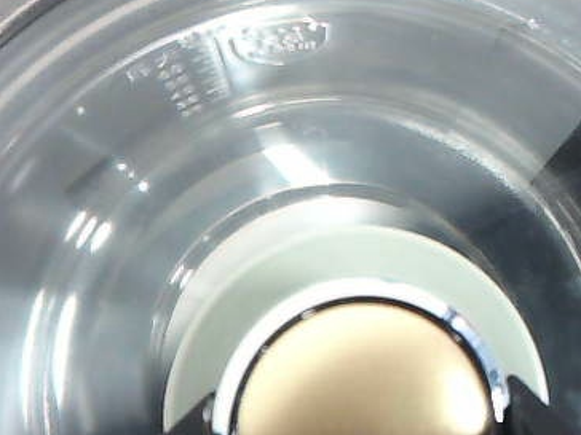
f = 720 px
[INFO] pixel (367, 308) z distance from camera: 10.4 centimetres
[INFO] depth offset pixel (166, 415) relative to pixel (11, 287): -5.6 centimetres
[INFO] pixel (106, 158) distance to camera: 18.8 centimetres
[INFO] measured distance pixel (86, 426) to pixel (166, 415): 7.7 centimetres
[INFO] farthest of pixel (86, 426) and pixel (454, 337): pixel (86, 426)
